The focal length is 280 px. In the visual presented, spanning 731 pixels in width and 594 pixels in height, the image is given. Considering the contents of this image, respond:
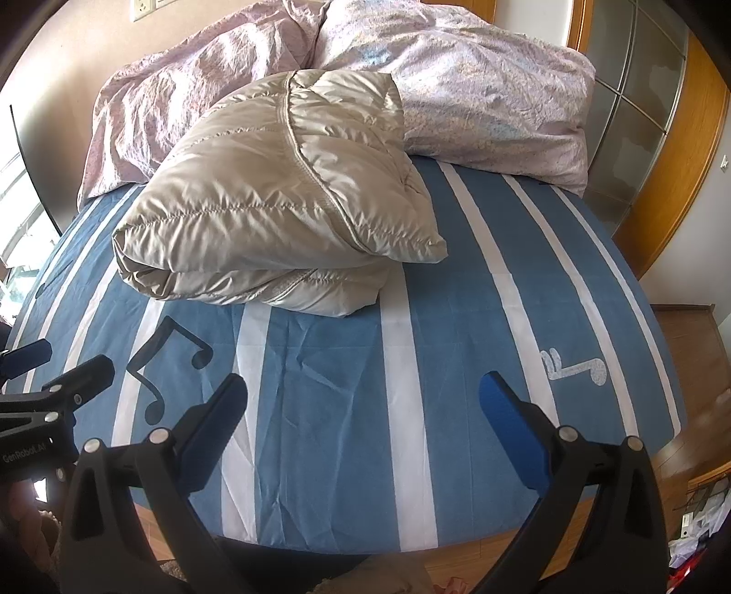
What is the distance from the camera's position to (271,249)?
0.566 ft

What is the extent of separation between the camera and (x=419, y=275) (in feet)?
0.95

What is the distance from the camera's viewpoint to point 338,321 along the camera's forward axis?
0.830 feet

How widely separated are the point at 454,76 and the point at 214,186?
1.386ft

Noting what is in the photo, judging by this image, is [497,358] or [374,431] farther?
[497,358]

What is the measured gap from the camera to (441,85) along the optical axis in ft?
1.14

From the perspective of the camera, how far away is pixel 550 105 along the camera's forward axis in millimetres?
342

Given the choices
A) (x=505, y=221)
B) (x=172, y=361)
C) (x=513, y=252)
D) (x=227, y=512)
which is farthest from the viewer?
(x=505, y=221)

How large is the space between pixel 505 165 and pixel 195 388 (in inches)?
22.69

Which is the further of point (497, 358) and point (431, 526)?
point (497, 358)

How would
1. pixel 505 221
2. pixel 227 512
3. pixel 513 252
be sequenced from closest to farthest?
pixel 227 512 < pixel 513 252 < pixel 505 221

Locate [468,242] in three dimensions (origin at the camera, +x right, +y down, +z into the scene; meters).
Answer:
(0.129, -0.070, 0.330)

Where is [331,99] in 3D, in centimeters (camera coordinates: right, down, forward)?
(-3.3, -20.3, 23.4)

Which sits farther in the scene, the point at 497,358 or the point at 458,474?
the point at 497,358

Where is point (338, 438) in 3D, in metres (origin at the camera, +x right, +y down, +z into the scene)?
(-0.020, 0.105, 0.191)

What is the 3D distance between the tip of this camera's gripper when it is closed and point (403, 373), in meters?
0.10

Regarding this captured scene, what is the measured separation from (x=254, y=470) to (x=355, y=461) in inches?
3.02

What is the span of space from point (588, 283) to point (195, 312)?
1.608ft

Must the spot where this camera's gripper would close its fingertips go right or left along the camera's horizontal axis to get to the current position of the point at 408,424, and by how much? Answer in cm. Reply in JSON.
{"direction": "right", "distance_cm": 3.3}

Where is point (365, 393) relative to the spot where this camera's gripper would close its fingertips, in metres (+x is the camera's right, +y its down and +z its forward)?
(-0.001, 0.038, 0.085)

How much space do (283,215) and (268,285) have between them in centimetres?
7.4

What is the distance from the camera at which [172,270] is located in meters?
0.17

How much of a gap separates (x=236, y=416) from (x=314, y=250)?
0.12m

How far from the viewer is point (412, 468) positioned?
17.8cm

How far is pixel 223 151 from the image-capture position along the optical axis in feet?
0.56

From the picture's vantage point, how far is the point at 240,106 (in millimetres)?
217

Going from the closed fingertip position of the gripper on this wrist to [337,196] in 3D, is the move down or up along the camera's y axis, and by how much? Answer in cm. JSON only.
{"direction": "up", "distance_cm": 10.4}
